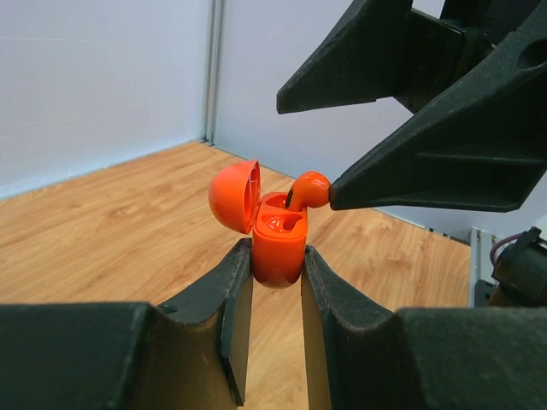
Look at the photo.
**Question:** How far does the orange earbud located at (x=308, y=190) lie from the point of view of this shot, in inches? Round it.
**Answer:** ~5 in

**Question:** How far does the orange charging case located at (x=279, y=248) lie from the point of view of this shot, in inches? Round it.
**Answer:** ~5 in

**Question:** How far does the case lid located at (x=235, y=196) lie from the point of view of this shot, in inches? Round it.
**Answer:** ~5 in

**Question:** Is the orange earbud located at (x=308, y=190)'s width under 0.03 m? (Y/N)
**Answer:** Y

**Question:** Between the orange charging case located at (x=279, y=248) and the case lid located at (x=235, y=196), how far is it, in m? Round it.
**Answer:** ~0.02 m

